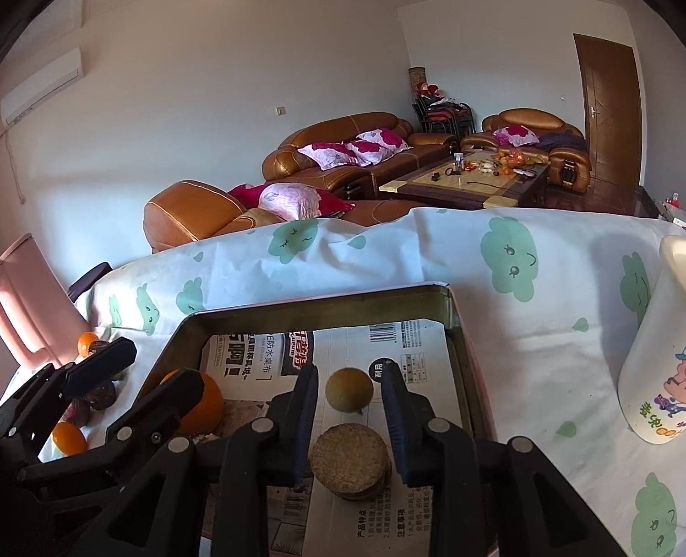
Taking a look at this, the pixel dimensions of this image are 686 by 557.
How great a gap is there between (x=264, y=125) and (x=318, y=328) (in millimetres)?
2774

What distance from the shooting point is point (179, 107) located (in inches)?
69.59

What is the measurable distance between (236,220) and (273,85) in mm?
2098

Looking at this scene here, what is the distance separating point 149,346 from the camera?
0.255 meters

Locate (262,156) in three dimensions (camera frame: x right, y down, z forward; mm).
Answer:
(-776, -1197, 2476)

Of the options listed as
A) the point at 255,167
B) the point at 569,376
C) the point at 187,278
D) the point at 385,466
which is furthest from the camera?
the point at 255,167

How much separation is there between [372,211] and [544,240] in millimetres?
1306

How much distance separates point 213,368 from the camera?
20.3 cm

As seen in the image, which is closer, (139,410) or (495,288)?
(139,410)

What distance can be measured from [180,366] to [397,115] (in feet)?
13.913

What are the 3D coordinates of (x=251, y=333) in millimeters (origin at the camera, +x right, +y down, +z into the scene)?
(-73, 43, 213)

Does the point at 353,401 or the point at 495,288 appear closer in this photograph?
the point at 353,401

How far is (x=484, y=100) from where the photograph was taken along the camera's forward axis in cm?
306.4

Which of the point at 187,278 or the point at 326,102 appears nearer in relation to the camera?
the point at 187,278

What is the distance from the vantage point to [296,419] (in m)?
0.080

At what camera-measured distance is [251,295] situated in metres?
0.229

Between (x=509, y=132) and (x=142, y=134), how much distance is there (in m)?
3.676

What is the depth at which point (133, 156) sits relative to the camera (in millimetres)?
1630

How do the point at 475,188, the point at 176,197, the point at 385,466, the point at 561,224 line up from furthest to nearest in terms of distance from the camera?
the point at 475,188 > the point at 176,197 > the point at 561,224 > the point at 385,466

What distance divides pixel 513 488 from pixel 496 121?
4.032 m

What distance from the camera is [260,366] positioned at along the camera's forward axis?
19.8 centimetres

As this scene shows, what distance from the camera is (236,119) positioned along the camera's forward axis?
7.134 feet

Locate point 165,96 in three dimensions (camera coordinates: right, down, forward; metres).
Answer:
(-1.483, -1.562, 1.635)
